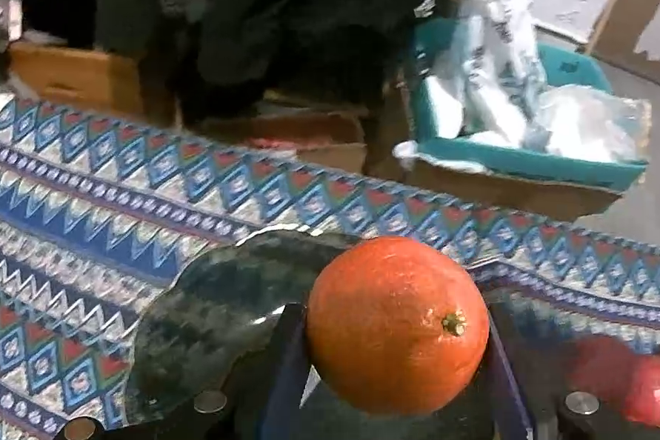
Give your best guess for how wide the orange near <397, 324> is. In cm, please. 4.3
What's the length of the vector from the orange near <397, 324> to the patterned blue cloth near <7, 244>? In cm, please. 38.7
